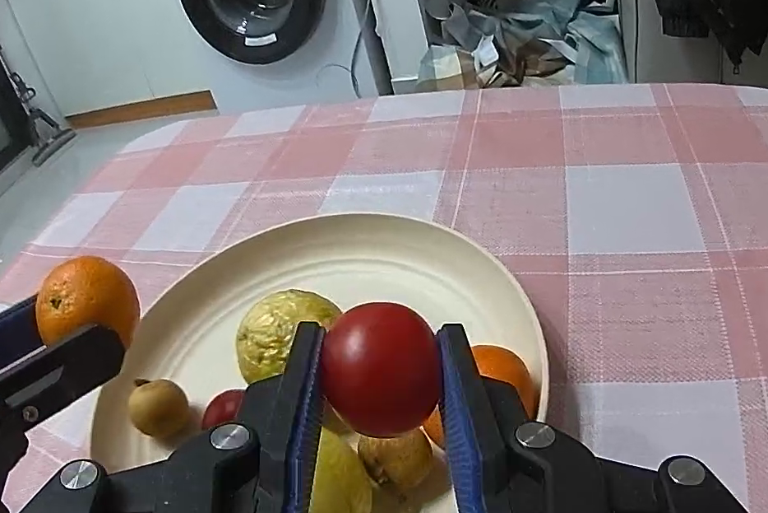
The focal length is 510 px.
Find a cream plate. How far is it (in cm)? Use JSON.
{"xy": [353, 259], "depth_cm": 25.2}
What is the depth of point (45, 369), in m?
0.119
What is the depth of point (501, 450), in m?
0.075
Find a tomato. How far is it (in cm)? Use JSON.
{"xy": [380, 370], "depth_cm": 10.2}
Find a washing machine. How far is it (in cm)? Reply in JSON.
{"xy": [298, 33], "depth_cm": 133.4}
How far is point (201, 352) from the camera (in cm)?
23.7
